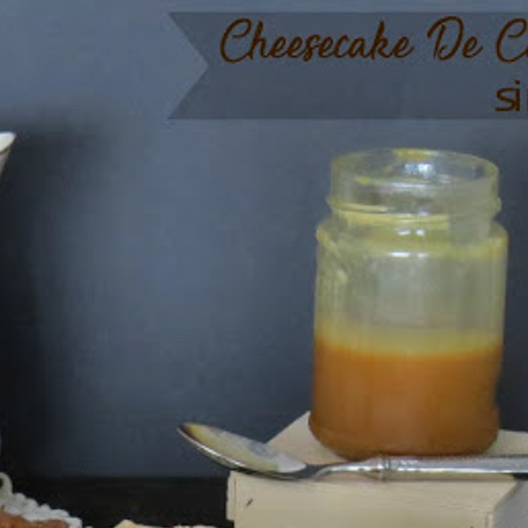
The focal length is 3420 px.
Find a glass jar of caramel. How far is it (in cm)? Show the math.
Position in the image: (409, 307)
Edges: (401, 450), (418, 151)
Size in pixels = √((418 − 401)² + (450 − 151)²) = 299 px
True size ≈ 11.0 cm
Depth = focal length × true size / size in pixels = 3420 × 11.0 / 299 = 125.8 cm
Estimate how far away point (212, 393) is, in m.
1.44
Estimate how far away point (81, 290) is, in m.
1.43
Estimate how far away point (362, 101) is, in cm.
139.4
